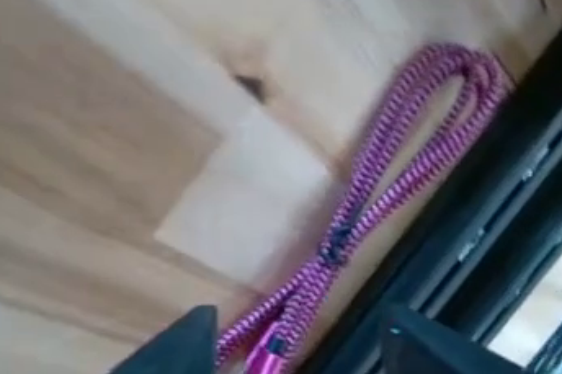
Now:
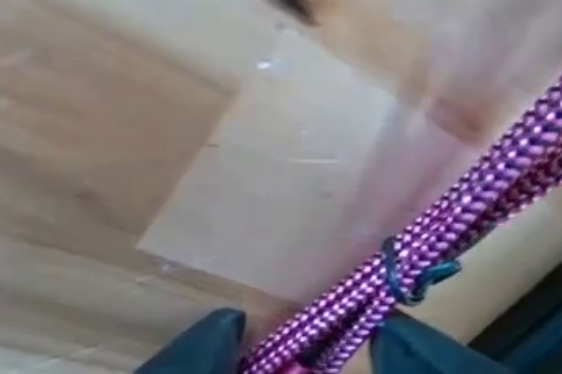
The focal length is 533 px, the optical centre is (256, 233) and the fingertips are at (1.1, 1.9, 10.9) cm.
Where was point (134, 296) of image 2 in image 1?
[146, 275]
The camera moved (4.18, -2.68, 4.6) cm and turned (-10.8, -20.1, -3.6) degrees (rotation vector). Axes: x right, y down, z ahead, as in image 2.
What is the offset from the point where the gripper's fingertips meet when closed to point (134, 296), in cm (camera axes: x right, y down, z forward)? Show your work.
Match in image 1: (146, 275)
Lens distortion: small
With the camera's turn undone = (146, 275) rotated by (10.8, 20.1, 3.6) degrees = (336, 172)
Shift in x = 336 - 134 = 202 px
Pixels from centre = 336 - 256 = 80 px
Depth = (focal length · move right - pixels from centre · move ahead) / shift = (533 · 4.18 - 80 · 4.6) / 202 = (2227.94 - 368) / 202 = 1859.94 / 202 = 9.2 cm
Right of the camera = (x - centre x) · depth / focal length = (134 - 256) · 9.2 / 533 = -2.1 cm
Down from the camera = (y - centre y) · depth / focal length = (296 - 233) · 9.2 / 533 = 1.1 cm
Offset = (right, down, depth) - fingertips = (-2.1, 1.1, 9.2) - (1.1, 1.9, 10.9) = (-3.2, -0.8, -1.7) cm
Between the fingers? maybe
